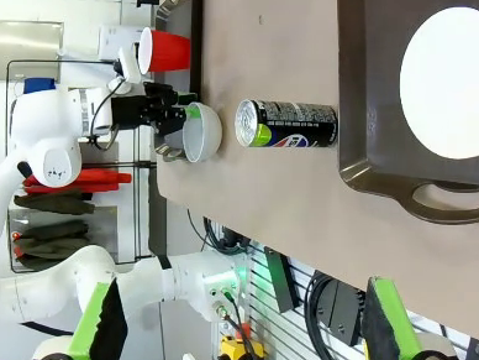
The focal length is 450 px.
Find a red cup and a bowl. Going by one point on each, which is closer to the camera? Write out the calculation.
Red cup: pixel (164, 51), depth ≈ 91.9 cm
Bowl: pixel (203, 125), depth ≈ 82.1 cm
Depths: 82.1 < 91.9
Answer: bowl
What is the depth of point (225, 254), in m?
1.129
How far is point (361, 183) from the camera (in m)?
0.468
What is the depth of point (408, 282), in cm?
42.8
